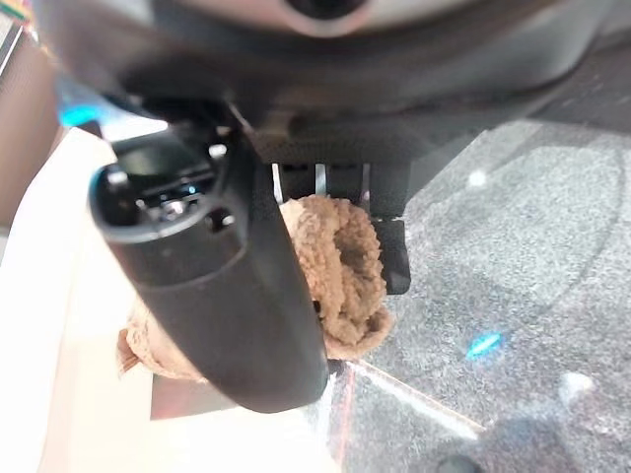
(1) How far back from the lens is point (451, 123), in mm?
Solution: 60
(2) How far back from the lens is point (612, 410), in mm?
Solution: 366
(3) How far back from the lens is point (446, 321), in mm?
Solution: 505
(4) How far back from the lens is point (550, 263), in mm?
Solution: 438
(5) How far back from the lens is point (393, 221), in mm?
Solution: 119
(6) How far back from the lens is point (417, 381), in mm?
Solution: 503
